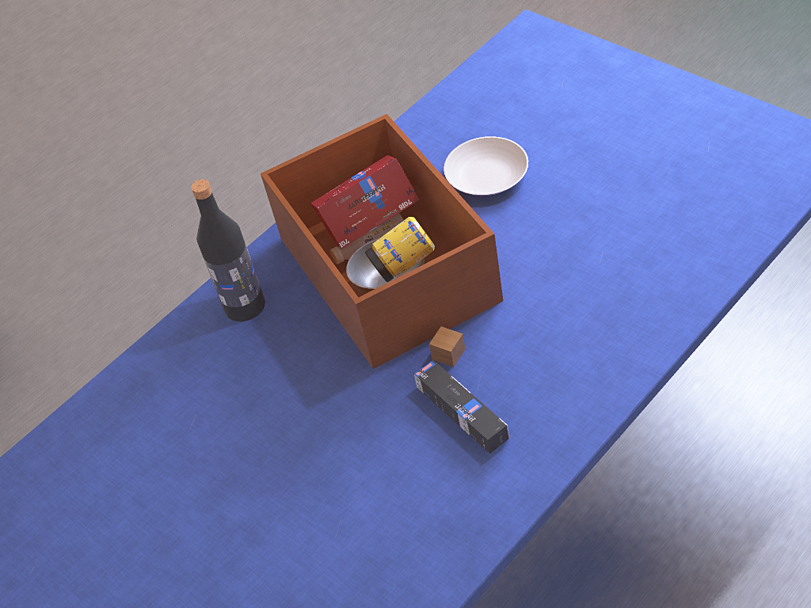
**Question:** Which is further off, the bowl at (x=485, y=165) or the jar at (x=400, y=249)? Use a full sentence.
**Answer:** Depth comparison of the bowl at (x=485, y=165) and the jar at (x=400, y=249): the farther is the bowl.

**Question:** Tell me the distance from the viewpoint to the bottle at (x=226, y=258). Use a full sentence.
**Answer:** Looking through the camera, the bottle at (x=226, y=258) is about 6.9 feet away.

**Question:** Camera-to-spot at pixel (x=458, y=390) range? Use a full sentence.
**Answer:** Looking through the camera, the spot at pixel (x=458, y=390) is about 6.6 feet away.

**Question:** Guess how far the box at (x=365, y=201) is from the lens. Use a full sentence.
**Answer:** The box at (x=365, y=201) is at a depth of 7.2 feet.

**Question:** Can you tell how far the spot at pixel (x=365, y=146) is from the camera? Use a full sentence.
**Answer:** Along the camera's viewing axis, the spot at pixel (x=365, y=146) is 7.5 feet out.

